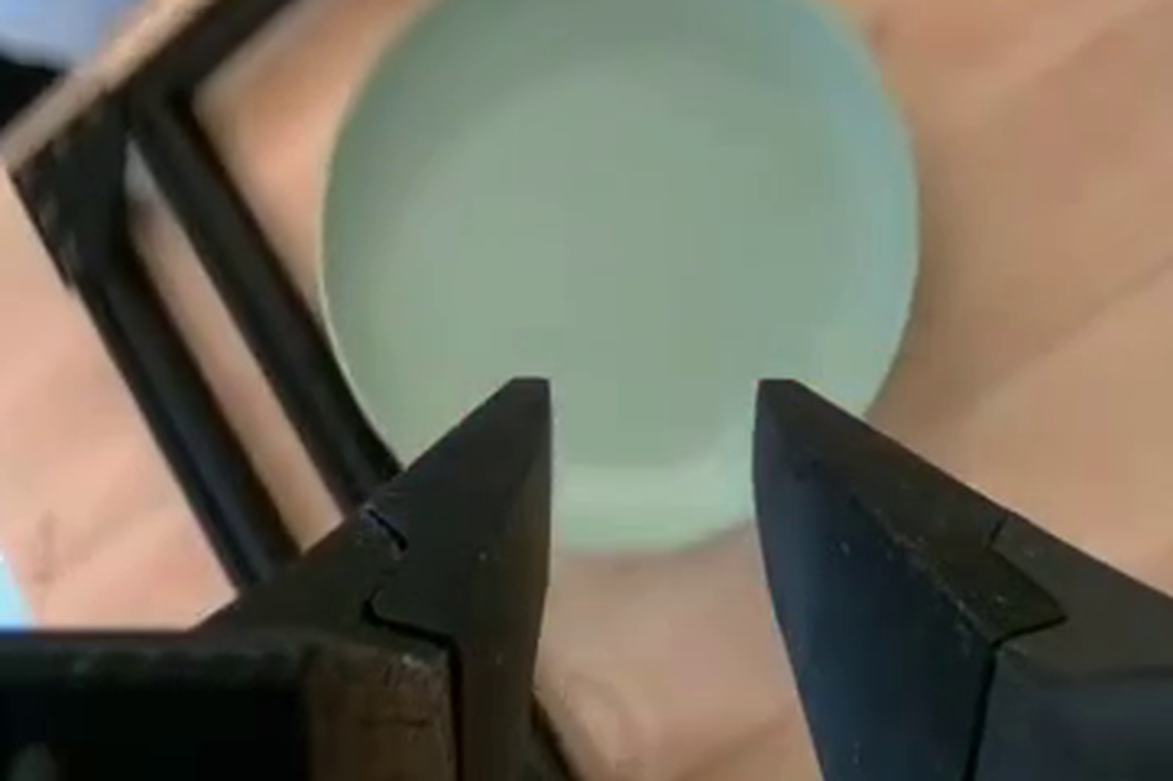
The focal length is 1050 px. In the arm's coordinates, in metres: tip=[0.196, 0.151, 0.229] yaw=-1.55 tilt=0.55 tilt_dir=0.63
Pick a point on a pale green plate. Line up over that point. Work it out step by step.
Pale green plate: pixel (627, 205)
Spot straight below the gripper: (858, 370)
Gap right in the image ~ -0.077 m
Gap up in the image ~ 0.057 m
Image right, in the arm's axes = (cos(yaw), sin(yaw)) = (cos(-1.55), sin(-1.55)) = (0.021, -1.000)
Image up, in the arm's axes = (-sin(yaw), cos(yaw)) = (1.000, 0.021)
Move = gap right * image right + gap up * image up = -0.077 * (0.021, -1.000) + 0.057 * (1.000, 0.021) = (0.055, 0.078) m
Target = tip + move = (0.196, 0.151) + (0.055, 0.078) = (0.251, 0.229) m
Length of the move = sqrt(0.055**2 + 0.078**2) = 0.095 m
Already lined up (within 0.02 m)? 0.095 >= 0.02, so no
